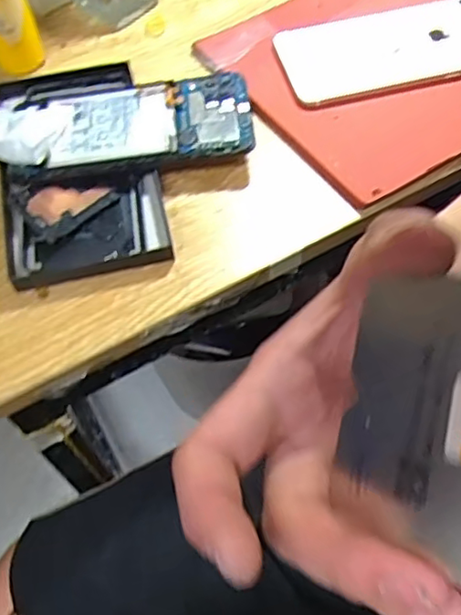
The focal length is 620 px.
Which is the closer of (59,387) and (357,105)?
(59,387)

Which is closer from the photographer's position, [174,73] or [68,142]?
[68,142]

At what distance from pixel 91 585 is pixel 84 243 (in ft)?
0.709

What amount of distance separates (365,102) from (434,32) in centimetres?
8.1

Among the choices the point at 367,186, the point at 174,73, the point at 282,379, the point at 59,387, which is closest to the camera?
the point at 282,379

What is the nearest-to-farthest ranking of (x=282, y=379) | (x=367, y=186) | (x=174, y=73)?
1. (x=282, y=379)
2. (x=367, y=186)
3. (x=174, y=73)

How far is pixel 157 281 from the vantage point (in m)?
0.371

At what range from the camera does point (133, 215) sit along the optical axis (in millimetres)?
395

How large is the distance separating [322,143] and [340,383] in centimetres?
25.2

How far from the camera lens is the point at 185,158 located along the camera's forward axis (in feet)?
1.306

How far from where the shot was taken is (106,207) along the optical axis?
1.296 ft

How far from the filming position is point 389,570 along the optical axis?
0.145 metres

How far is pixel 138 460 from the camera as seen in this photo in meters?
1.162

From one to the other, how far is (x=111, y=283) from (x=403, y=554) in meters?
0.262

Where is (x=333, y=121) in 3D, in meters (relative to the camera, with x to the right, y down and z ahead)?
(0.070, -0.127, 0.428)

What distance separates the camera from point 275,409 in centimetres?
19.7

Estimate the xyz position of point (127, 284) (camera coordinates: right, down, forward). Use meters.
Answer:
(-0.062, -0.014, 0.368)

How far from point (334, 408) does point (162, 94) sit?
0.292m

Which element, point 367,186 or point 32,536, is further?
point 32,536

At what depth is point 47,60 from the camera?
0.488 meters

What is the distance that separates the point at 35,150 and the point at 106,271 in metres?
0.090

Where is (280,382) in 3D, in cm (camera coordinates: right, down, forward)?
(1.6, 2.5, 20.0)

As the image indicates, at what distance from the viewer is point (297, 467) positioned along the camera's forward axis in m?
0.193
